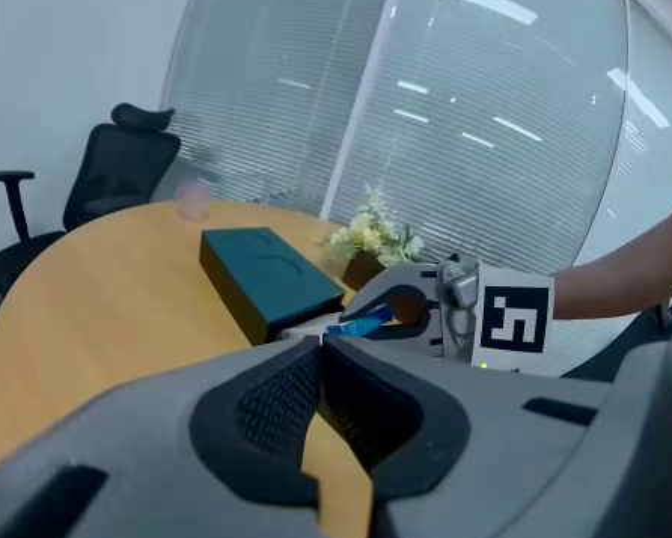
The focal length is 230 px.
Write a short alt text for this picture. Wrist-camera view of two grippers working beside a green box on a round wooden table in an office.
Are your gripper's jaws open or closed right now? The jaws look closed, with their tips touching.
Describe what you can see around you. A round wooden table holds a dark green box, a pinkish cup and a pot of pale flowers, with a black office chair to the left. Another gripper, on a person's arm with a black-and-white marker, is reaching in from the right near a small blue and white item. Behind the table are glass panels with blinds.
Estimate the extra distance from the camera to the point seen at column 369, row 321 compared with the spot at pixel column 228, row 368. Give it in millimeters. The gap is 179 millimeters.
